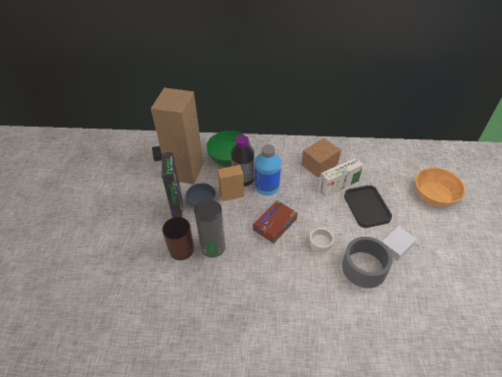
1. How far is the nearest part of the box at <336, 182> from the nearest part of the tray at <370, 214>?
14 mm.
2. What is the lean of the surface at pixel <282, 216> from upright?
90°.
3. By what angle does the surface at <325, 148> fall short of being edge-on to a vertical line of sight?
90°.
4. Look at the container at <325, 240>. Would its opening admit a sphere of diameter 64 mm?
No.
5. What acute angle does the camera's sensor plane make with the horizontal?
42°.
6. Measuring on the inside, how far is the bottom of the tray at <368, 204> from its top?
8 mm.
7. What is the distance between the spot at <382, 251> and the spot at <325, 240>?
122 mm.
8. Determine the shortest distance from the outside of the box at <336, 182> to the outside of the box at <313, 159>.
32 mm.
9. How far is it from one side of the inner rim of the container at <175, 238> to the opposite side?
54 mm.
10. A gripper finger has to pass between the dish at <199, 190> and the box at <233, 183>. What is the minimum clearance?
11 mm.
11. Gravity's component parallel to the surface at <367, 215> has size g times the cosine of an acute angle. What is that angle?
89°.
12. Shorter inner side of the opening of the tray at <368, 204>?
70 mm.
